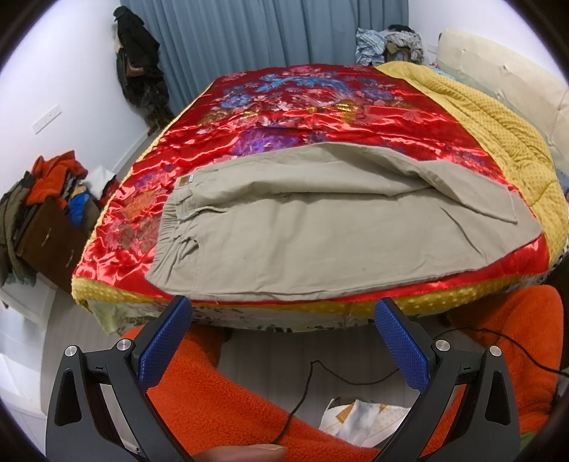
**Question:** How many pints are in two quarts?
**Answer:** Four pints

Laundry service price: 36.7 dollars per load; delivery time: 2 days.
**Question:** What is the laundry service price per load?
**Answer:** The laundry service price is 36.7 dollars per load.

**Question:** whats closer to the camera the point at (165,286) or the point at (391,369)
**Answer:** point at (165,286)

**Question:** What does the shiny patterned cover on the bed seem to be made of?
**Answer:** It seems to be made of a satin-like fabric.

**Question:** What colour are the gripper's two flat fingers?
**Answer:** The gripper's two flat fingers are blue.

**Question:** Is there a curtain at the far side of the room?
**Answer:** Yes, a curtain hangs at the far side of the room.

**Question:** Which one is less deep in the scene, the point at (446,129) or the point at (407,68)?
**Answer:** point at (446,129)

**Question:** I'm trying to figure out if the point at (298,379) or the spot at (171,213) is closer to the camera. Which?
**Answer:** spot at (171,213)

